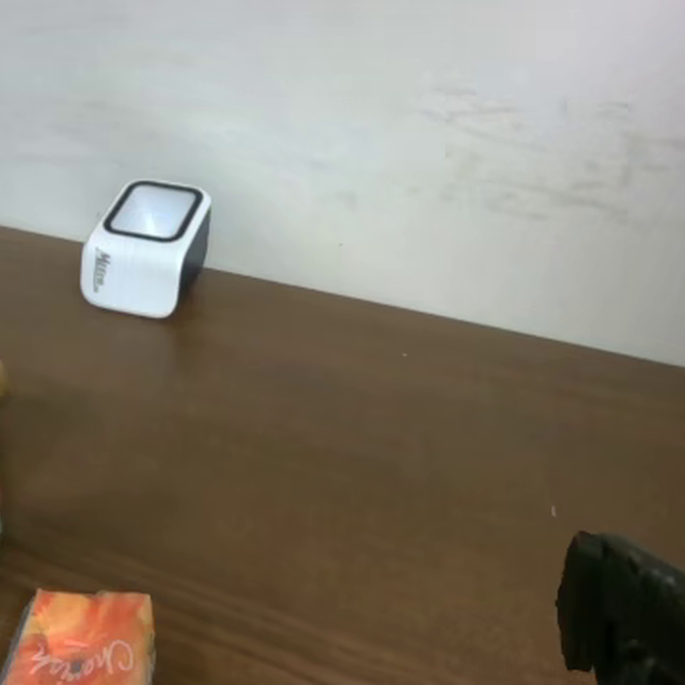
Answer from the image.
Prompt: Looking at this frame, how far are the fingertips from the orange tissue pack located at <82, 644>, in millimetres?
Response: 181 mm

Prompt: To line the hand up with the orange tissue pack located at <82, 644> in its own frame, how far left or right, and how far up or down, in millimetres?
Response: left by 69 mm, down by 136 mm

